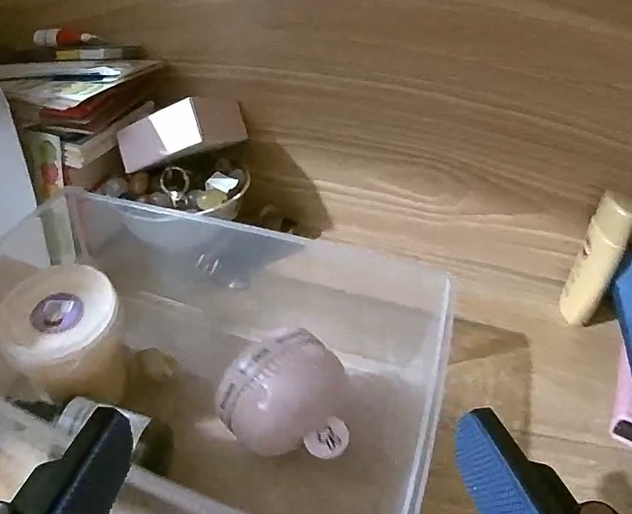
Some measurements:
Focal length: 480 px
Measured in 3D, the distance from the spot at pixel (57,410) to the spot at pixel (40,107) is 19.9 centimeters.
A straight line from the spot at pixel (170,162) to the spot at pixel (315,121) would be 11.2 centimeters long.
Between the spot at pixel (156,96) and the spot at pixel (57,410), the lens is nearest to the spot at pixel (57,410).
The estimated depth of the spot at pixel (40,107) from the camera is 27.4 centimeters.
The camera's distance to the spot at pixel (64,48) comes out to 32.6 centimeters.
